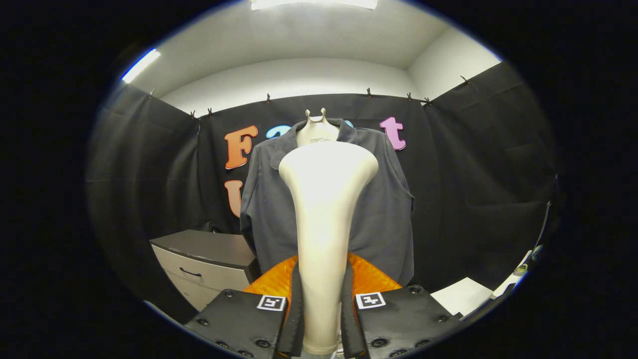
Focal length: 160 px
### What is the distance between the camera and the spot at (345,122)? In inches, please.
16.7 in

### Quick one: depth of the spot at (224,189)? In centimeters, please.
110.3 cm

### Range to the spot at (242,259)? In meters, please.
0.384 m

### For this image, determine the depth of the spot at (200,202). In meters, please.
1.050 m

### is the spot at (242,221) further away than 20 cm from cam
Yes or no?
Yes

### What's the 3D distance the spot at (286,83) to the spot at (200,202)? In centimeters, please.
143.6 cm

